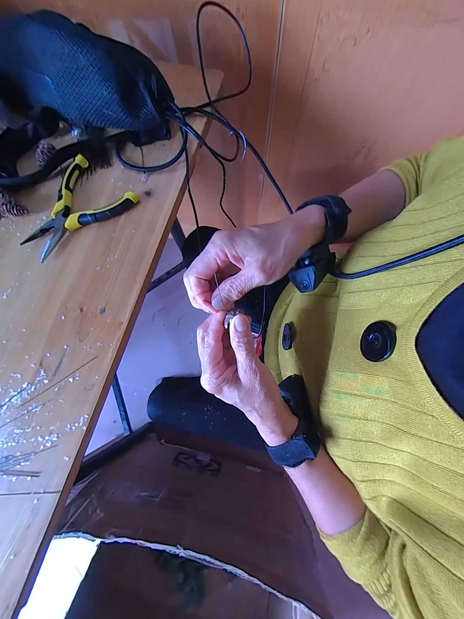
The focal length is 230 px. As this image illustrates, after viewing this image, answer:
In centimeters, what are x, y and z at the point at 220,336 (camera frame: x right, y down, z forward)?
(-1.1, 2.6, 22.4)

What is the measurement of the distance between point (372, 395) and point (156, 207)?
1.088ft

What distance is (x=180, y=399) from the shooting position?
47.7cm

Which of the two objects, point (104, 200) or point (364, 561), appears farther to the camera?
point (104, 200)

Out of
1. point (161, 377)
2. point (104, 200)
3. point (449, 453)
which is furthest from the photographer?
point (161, 377)

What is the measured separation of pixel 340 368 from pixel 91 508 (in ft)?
1.865

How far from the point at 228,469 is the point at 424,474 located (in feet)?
2.306

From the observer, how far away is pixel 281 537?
1.606 feet

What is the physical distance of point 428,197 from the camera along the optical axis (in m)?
0.215

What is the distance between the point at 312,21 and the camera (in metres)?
0.378

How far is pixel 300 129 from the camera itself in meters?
0.500

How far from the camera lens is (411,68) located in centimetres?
38.1

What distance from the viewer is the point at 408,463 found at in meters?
0.179

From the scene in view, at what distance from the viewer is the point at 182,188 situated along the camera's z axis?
32.1 cm

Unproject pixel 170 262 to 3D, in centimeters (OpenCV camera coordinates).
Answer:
(-23.3, -17.5, 86.2)

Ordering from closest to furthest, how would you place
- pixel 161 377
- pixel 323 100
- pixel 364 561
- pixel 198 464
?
1. pixel 364 561
2. pixel 323 100
3. pixel 198 464
4. pixel 161 377

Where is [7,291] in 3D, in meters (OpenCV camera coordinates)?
(-0.287, -0.023, 0.293)

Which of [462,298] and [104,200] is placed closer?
[462,298]

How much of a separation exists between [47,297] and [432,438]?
0.405m

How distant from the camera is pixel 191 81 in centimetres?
37.1

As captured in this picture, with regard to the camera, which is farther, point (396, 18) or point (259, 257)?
point (396, 18)

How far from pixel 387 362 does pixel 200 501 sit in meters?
0.543

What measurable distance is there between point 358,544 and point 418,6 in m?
0.676
